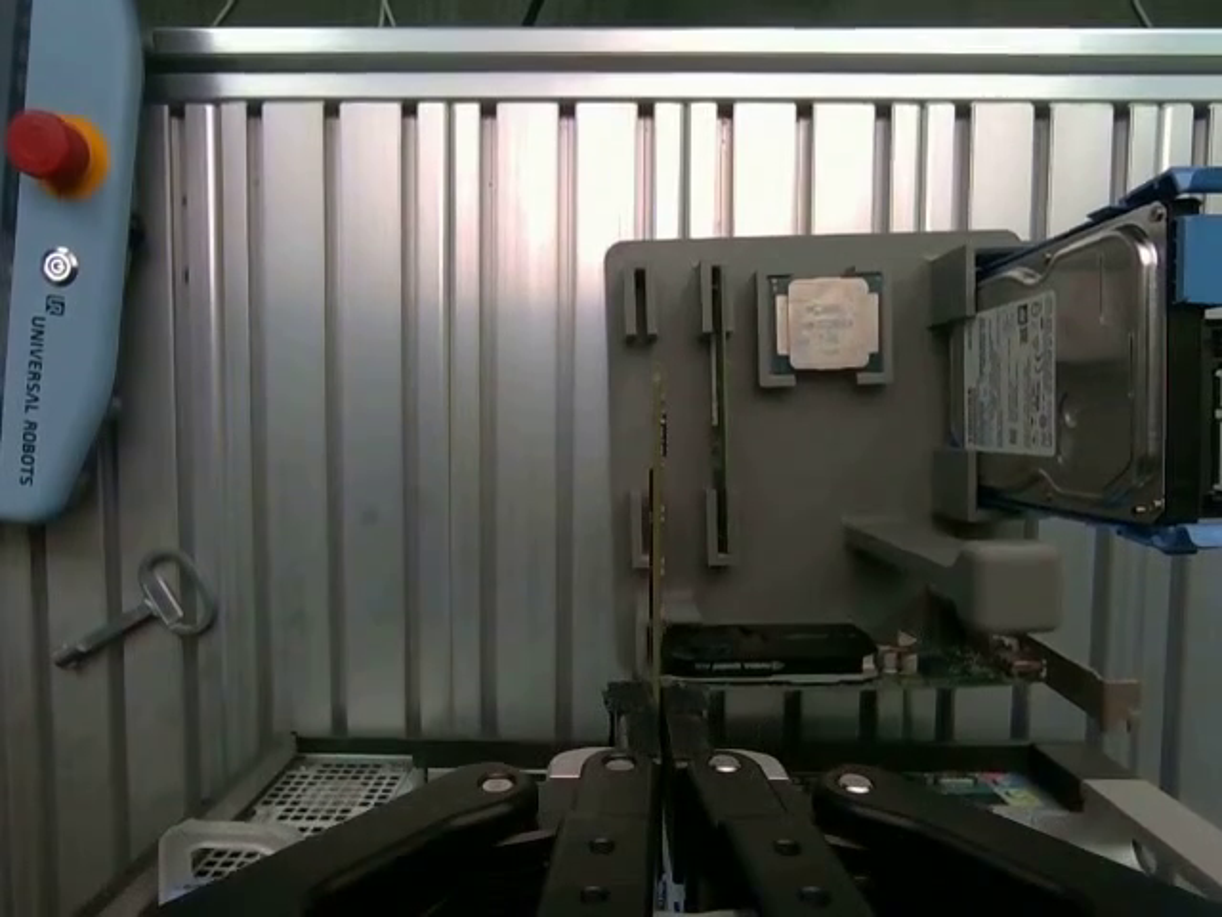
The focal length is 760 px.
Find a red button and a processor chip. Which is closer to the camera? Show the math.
Red button: pixel (48, 151), depth ≈ 31.7 cm
Processor chip: pixel (833, 310), depth ≈ 35.4 cm
Depths: 31.7 < 35.4
Closer to the camera: red button
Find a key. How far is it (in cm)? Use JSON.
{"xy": [159, 600], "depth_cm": 38.2}
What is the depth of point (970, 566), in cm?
24.3
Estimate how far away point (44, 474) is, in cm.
34.6
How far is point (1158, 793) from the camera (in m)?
0.32
